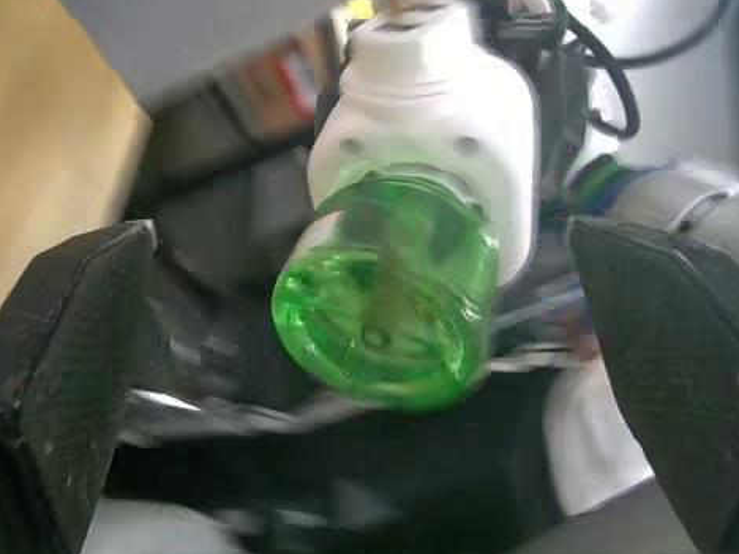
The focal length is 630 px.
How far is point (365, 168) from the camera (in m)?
0.130
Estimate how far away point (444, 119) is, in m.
0.125
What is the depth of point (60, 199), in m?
0.398
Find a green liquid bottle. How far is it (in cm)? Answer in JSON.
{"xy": [393, 265], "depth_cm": 10.1}
